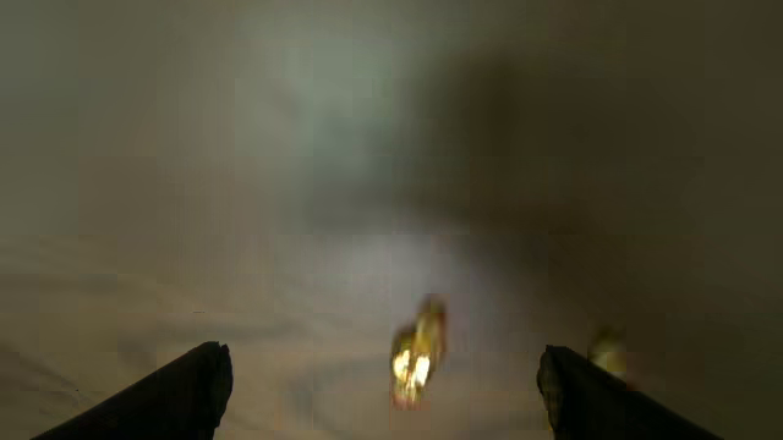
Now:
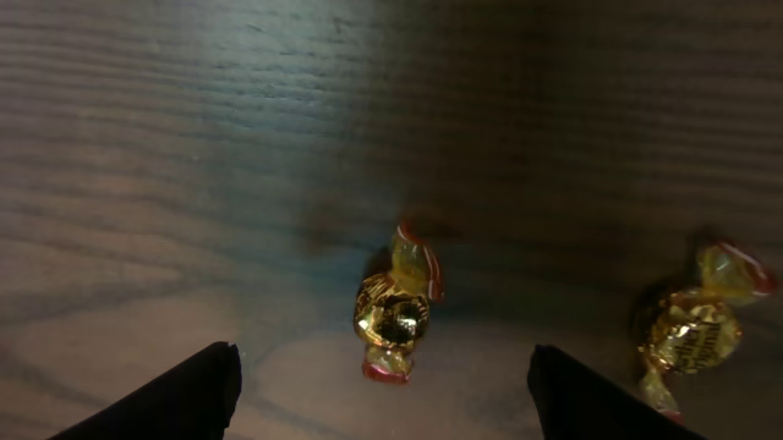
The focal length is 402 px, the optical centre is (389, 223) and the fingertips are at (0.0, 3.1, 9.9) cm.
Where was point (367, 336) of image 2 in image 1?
[395, 371]
